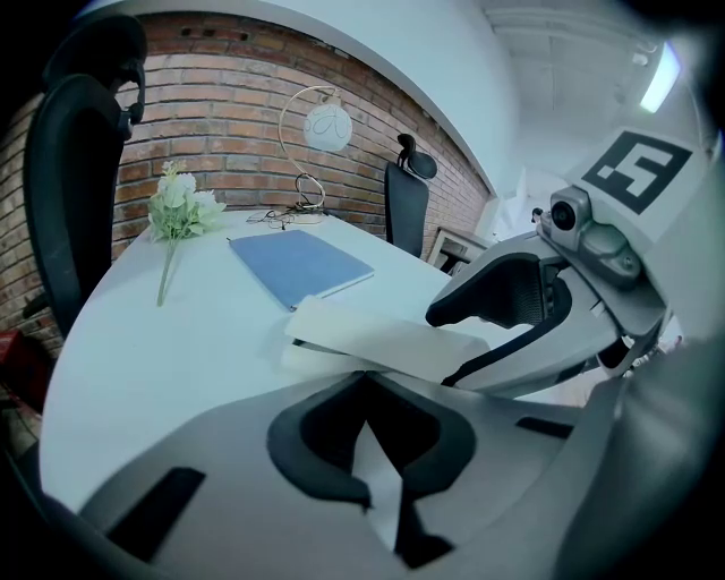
[request] Roughly how far is the surface at (278, 284) from the surface at (274, 393) in the actual scene? Tell me briefly.
[reply] approx 4.7 inches
[request] What's the distance to the surface at (383, 286) from the camera position? Tell me briefly.
[reply] About 9.8 inches.
[request] depth check: the surface at (274, 393) beyond the surface at (382, 306)? Write 1 for yes and 0 for no.
[reply] 0
[request] Roughly how far is the surface at (383, 286) from the surface at (265, 198) in the actual scene? Tell me briefly.
[reply] 23.2 inches or so.
[request] Estimate how far from the lens the surface at (278, 284) is. Tell me briefly.
[reply] Around 7.2 inches.
[request] Next: the surface at (265, 198) or the surface at (491, 329), which is closer to the camera? Tell me briefly.
[reply] The nearer one is the surface at (491, 329).
[request] Say how far the surface at (382, 306) is from the surface at (398, 142). Tell me briefly.
[reply] Estimated: 39.0 inches.
[request] At what distance from the camera does the surface at (398, 142) appear? Tell me briefly.
[reply] Depth: 29.2 inches.
